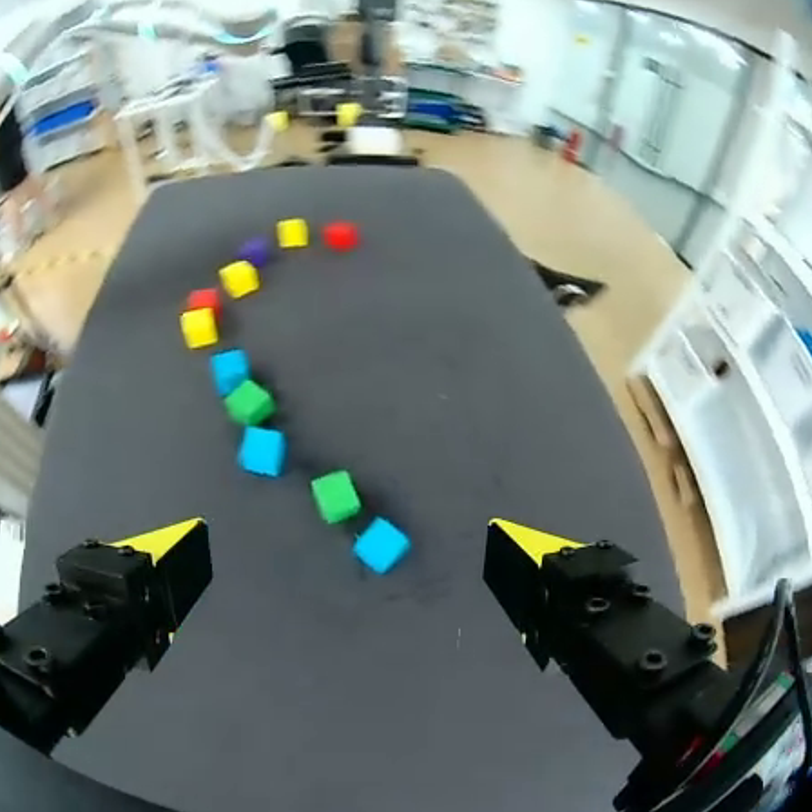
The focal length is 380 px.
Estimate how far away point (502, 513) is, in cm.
32.5
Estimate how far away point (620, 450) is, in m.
0.372
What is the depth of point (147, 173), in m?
2.377
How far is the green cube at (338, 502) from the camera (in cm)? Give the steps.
Real size ≈ 3.8 cm
Opposite edges: (328, 474), (344, 518)
Size in the image = √((344 − 328)² + (518 − 474)²) = 47 px
Distance = focal length × real size / size in the image = 380 × 3.8 / 47 = 30.7 cm
